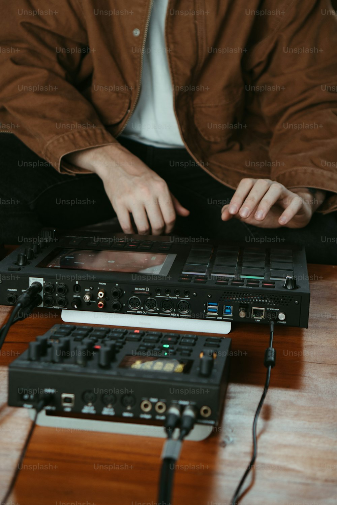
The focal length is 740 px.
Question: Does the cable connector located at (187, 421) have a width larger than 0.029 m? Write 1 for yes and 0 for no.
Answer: 0

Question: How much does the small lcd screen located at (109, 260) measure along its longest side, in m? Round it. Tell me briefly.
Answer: I'd say 0.18 m.

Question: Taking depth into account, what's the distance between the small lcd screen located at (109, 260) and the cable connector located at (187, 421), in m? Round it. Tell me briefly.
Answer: My estimate is 0.32 m.

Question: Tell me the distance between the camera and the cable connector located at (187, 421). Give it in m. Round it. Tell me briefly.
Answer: 0.71 m, roughly.

